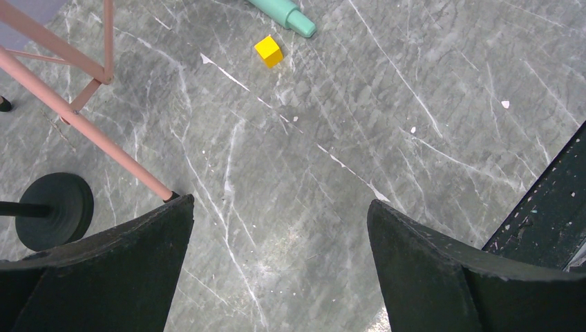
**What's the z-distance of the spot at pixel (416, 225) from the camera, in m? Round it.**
~0.10 m

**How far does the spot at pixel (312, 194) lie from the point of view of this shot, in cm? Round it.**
~36 cm

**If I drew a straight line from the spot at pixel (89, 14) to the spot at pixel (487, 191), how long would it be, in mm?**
~632 mm

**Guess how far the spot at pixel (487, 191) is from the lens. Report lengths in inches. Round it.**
~13 in

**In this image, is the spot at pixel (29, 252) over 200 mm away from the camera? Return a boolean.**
true

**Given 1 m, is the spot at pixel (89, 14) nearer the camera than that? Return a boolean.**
true

